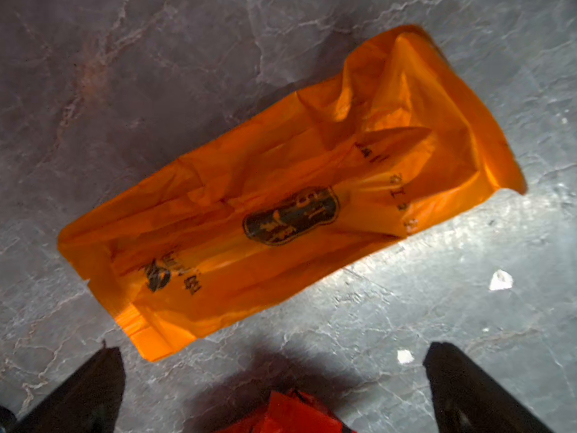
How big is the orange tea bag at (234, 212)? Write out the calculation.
Actual size ≈ 12.6 cm
Opposite edges: (87, 280), (479, 100)
Apparent size = √((479 - 87)² + (280 - 100)²) = 431 px
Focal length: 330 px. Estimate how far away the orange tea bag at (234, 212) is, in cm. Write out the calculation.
Distance from the camera = focal length · actual size / apparent size = 330 · 12.6 / 431 = 9.6 cm
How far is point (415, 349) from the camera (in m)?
0.140
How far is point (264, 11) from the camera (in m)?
0.109
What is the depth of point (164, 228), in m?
0.108
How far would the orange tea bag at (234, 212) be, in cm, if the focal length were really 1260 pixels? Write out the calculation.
Distance from the camera = focal length · actual size / apparent size = 1260 · 12.6 / 431 = 36.8 cm
